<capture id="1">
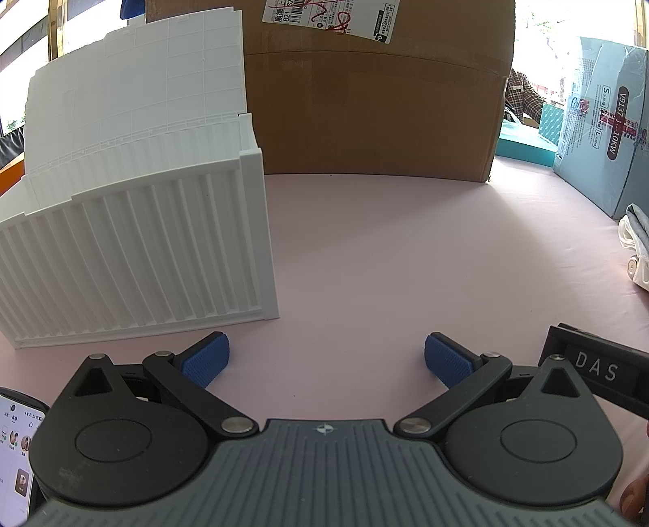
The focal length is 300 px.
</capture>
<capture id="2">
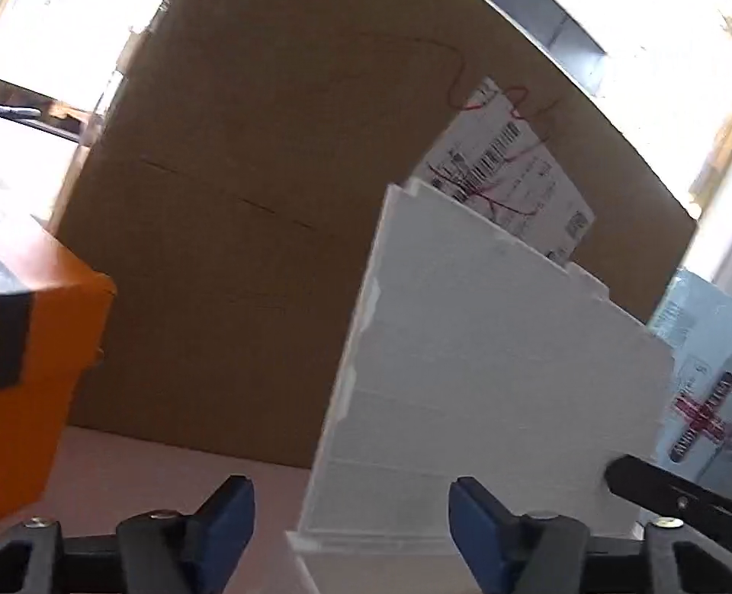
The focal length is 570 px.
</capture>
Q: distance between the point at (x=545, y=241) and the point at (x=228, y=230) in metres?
0.188
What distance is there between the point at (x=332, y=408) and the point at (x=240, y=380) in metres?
0.154
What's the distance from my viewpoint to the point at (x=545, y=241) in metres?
0.332
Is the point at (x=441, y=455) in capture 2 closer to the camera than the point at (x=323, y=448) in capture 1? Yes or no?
no
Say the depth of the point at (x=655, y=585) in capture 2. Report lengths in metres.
0.068
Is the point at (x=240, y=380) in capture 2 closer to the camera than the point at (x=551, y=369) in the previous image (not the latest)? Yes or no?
no
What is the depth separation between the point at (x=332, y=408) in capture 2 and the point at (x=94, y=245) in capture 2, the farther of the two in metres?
0.079
